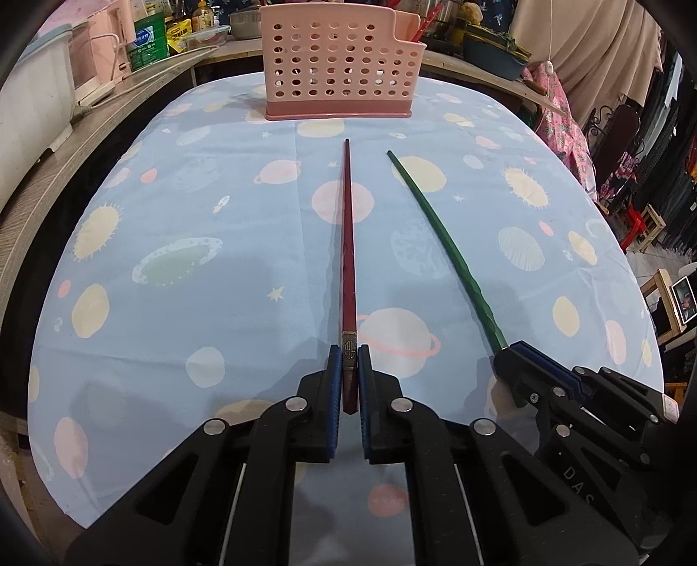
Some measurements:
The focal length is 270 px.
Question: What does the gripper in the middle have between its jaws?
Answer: A dark red chopstick.

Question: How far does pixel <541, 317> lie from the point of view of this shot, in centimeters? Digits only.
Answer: 16.0

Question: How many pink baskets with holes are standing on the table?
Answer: There is one pink basket with holes on the table.

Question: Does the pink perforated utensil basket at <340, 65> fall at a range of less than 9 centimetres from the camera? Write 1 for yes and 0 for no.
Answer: 0

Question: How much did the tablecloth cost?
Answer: Can't tell from the photo.

